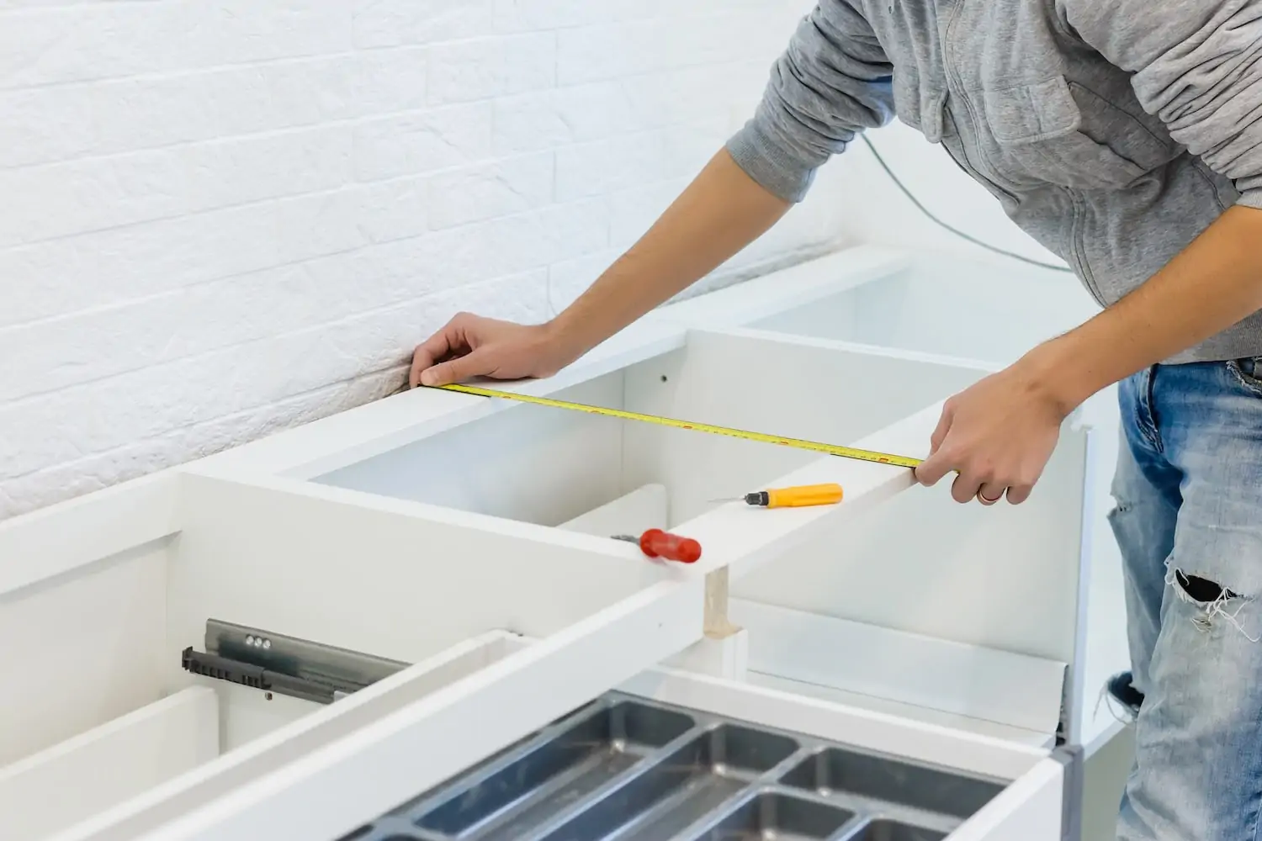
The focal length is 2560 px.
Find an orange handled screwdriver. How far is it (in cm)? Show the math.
Pixel: (794, 497)
Edge pixels: (711, 500), (843, 493)
Apparent span = √((843 − 711)² + (500 − 493)²) = 132 px
Actual span ≈ 12.9 cm
Depth = focal length × actual span ÷ apparent span = 2560 × 12.9 ÷ 132 = 250.2 cm
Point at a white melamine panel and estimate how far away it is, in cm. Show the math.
Pixel: (385, 570)
Edge pixels: (181, 555), (681, 578)
Apparent span = √((681 − 181)² + (578 − 555)²) = 501 px
Actual span ≈ 48.4 cm
Depth = focal length × actual span ÷ apparent span = 2560 × 48.4 ÷ 501 = 247.3 cm
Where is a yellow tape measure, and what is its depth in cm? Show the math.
Pixel: (696, 426)
Edge pixels: (442, 388), (919, 460)
Apparent span = √((919 − 442)² + (460 − 388)²) = 482 px
Actual span ≈ 50.1 cm
Depth = focal length × actual span ÷ apparent span = 2560 × 50.1 ÷ 482 = 266.1 cm
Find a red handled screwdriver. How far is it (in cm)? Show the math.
Pixel: (665, 546)
Edge pixels: (615, 535), (701, 553)
Apparent span = √((701 − 615)² + (553 − 535)²) = 88 px
Actual span ≈ 7.9 cm
Depth = focal length × actual span ÷ apparent span = 2560 × 7.9 ÷ 88 = 229.8 cm
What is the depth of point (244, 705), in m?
2.593
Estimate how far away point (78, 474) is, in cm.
258.7
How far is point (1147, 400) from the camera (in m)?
2.639
